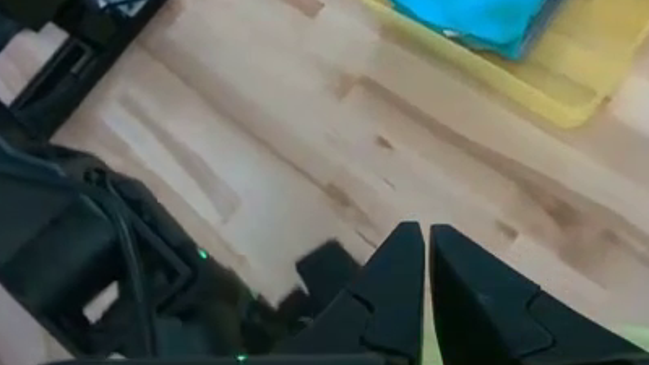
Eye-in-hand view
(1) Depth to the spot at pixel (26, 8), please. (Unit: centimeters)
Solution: Roughly 56.3 cm.
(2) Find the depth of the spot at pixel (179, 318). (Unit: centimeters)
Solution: About 32.8 cm.
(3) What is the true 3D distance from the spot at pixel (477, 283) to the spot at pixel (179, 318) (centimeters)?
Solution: I'd say 28.0 cm.
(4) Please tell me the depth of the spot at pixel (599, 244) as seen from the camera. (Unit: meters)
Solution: It's roughly 0.410 m from the lens.
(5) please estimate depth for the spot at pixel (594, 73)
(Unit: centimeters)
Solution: Around 44.6 cm.
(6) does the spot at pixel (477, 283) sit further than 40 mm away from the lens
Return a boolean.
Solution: True
